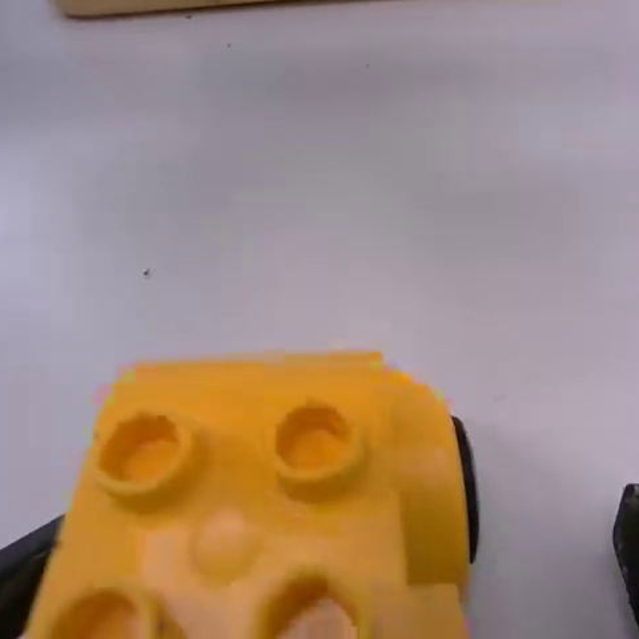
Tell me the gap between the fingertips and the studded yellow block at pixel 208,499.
3.8 centimetres.
